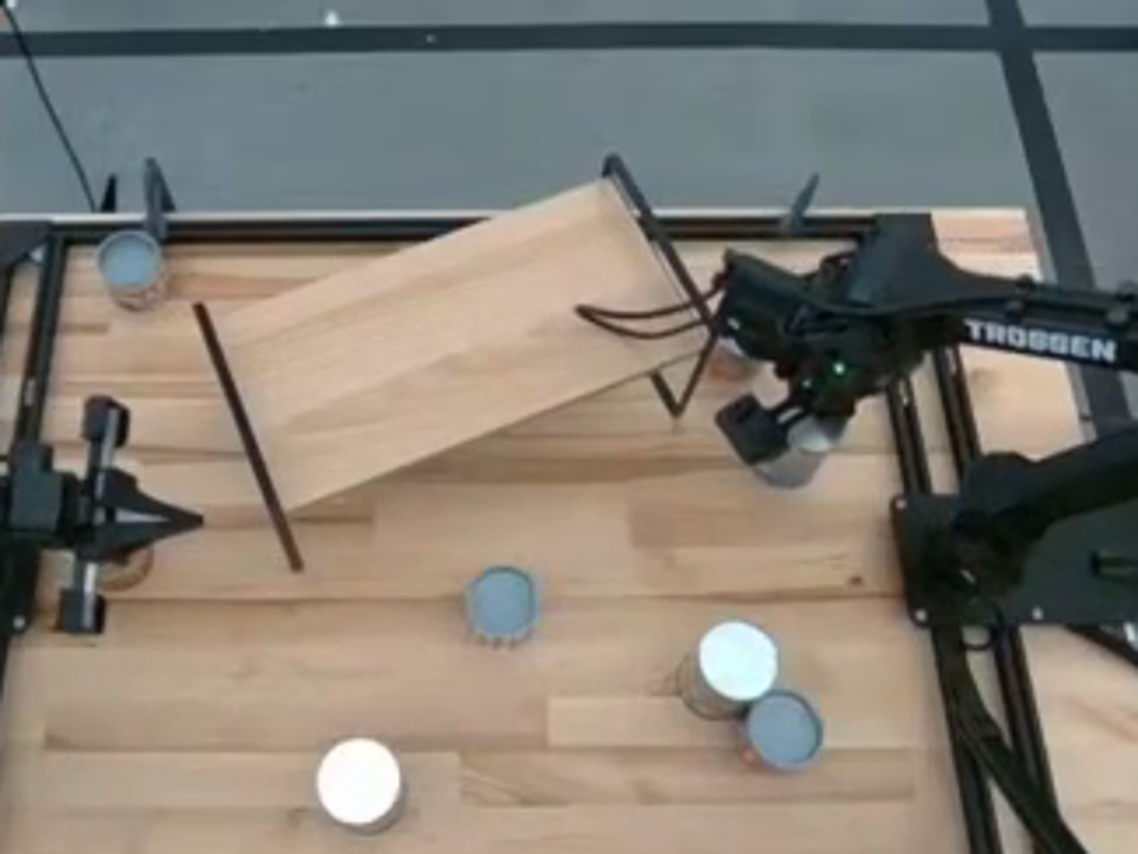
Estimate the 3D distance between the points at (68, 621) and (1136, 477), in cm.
77.3
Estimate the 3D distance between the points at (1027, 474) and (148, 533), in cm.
69.0
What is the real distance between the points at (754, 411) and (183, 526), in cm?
47.4
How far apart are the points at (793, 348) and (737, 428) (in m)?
0.081
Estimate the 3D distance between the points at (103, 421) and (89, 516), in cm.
7.4
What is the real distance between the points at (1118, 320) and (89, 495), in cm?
72.3
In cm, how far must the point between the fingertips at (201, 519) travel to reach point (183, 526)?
1.5
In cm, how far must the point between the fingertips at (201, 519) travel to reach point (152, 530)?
3.7
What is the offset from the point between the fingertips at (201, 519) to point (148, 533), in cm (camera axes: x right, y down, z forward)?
-3.7, 0.9, -1.1
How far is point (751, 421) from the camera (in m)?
0.933
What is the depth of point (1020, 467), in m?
0.896
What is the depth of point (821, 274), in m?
0.835
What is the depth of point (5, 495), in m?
0.847
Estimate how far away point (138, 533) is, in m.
0.848
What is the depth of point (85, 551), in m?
0.840
